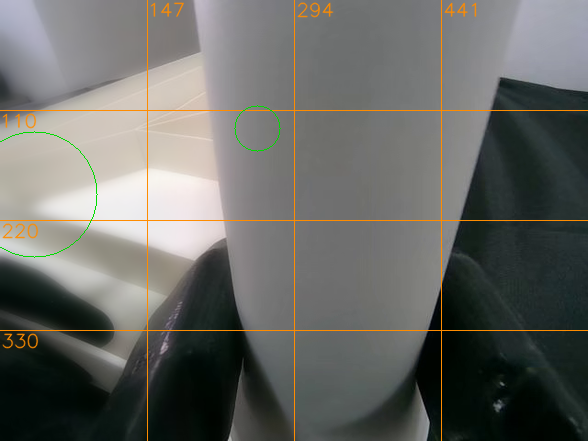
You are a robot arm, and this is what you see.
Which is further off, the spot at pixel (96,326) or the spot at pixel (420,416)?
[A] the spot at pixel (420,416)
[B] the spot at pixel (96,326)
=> B
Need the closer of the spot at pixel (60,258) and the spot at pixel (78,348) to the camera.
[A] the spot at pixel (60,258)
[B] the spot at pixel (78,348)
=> B
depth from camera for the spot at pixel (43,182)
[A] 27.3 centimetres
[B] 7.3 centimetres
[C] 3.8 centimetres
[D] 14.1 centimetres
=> A
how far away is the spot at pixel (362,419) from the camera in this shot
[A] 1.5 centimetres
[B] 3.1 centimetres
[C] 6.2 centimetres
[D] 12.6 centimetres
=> C
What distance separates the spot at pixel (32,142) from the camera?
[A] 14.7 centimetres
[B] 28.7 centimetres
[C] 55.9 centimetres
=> B
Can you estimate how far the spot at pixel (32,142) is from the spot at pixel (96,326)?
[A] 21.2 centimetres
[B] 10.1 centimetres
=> A
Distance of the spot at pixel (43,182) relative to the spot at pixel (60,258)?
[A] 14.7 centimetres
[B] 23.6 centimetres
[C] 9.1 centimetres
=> C
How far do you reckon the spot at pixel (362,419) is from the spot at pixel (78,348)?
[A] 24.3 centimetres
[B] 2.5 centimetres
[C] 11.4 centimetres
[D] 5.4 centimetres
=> C
